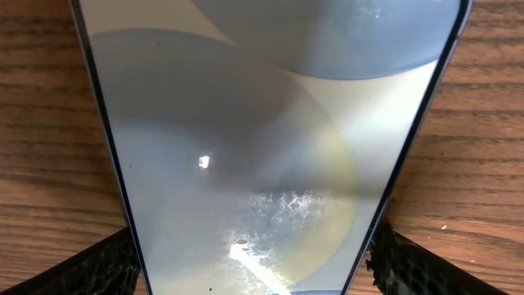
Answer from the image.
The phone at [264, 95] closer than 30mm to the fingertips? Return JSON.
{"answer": false}
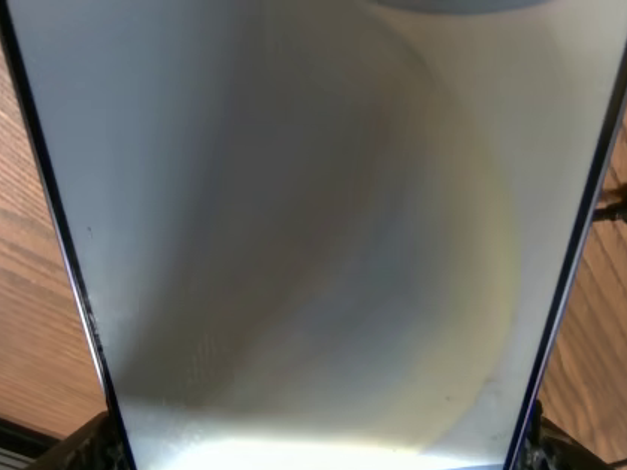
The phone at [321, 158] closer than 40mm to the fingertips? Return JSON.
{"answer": false}
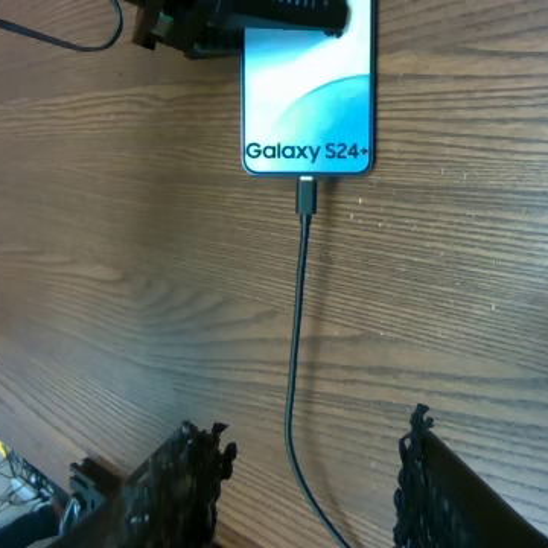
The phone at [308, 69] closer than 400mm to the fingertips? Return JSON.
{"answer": true}
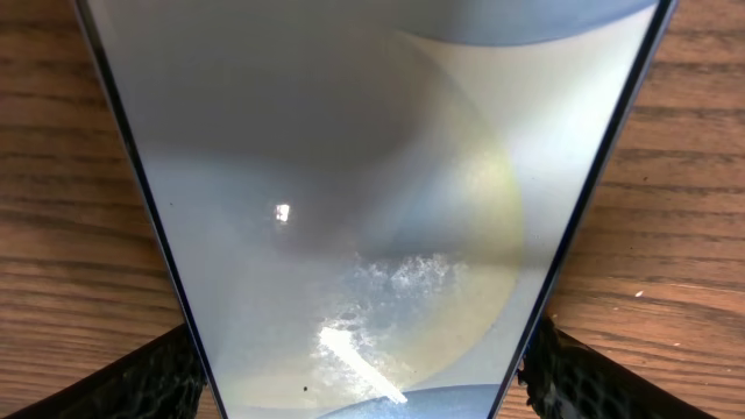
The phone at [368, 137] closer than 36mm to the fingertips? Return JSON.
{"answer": false}
